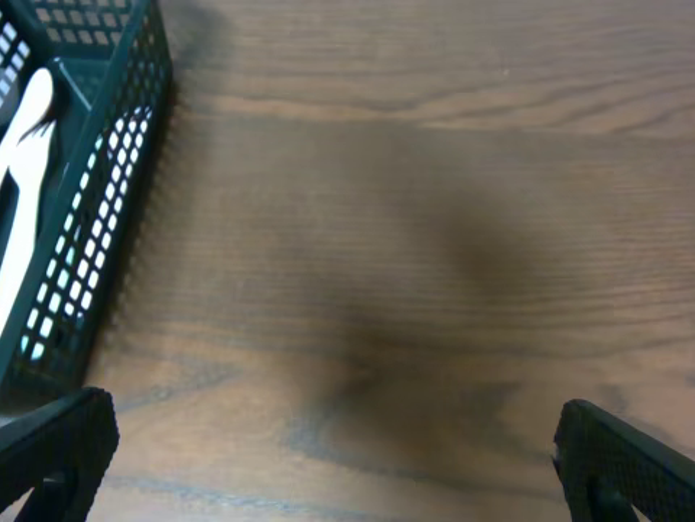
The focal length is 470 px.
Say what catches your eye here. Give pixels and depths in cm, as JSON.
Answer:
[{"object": "black basket", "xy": [104, 173], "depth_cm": 25.3}, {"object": "white utensil", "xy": [3, 160], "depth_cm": 30.5}]

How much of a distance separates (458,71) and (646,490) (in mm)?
346

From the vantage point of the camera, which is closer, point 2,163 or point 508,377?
point 508,377

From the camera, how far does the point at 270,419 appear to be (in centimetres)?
25.1

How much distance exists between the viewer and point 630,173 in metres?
0.33

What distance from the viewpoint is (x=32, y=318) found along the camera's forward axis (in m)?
0.20

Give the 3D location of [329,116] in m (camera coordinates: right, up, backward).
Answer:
(-0.013, 0.105, -0.341)

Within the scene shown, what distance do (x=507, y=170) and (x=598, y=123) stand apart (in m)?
0.09

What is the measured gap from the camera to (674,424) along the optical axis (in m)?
0.26

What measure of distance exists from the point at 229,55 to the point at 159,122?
0.272 ft

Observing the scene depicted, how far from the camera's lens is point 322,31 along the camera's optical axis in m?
0.38

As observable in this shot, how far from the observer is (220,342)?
10.53 inches

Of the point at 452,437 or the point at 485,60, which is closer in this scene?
the point at 452,437

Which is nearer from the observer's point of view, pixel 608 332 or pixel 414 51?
pixel 608 332

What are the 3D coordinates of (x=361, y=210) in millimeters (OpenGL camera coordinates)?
(9, 33, -308)

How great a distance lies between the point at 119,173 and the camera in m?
0.27

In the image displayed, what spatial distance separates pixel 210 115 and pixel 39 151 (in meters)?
0.12

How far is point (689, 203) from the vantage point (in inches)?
12.65
